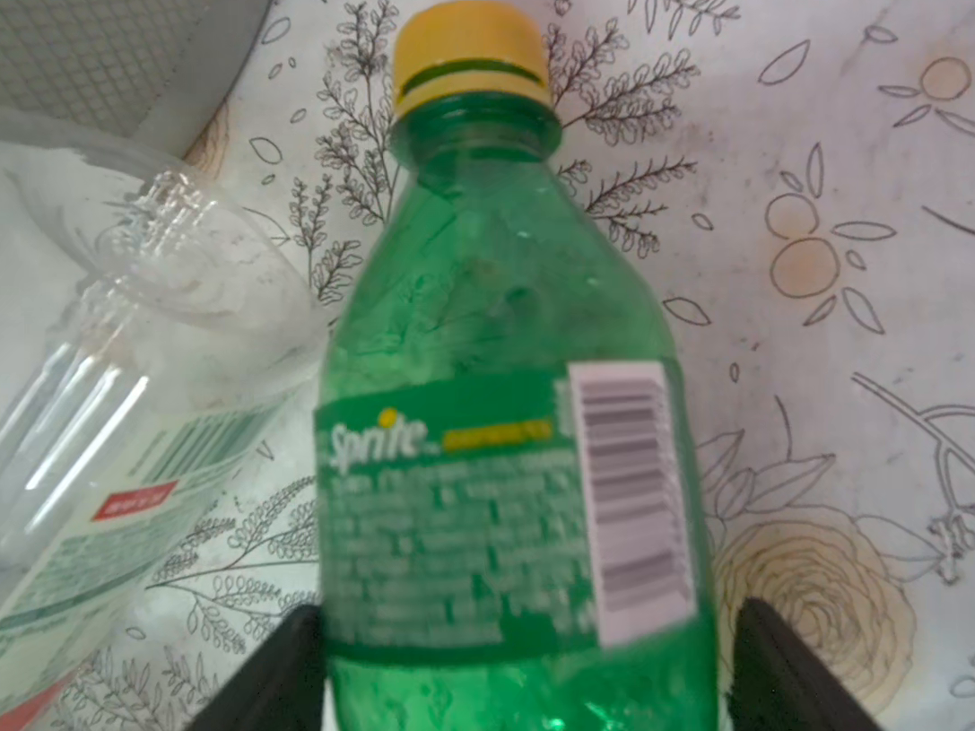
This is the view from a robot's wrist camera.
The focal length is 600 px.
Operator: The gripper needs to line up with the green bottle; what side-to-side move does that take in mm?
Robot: left: 1
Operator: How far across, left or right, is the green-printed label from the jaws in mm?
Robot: left: 8
